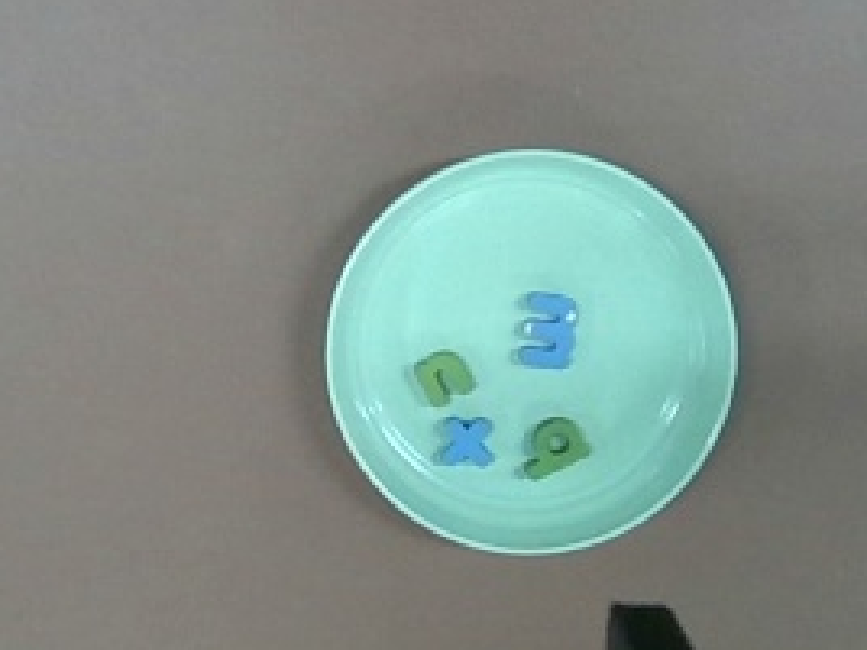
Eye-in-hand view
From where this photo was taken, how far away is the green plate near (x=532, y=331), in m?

Depth: 0.630 m.

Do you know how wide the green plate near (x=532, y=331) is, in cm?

Looks like 19.9 cm.

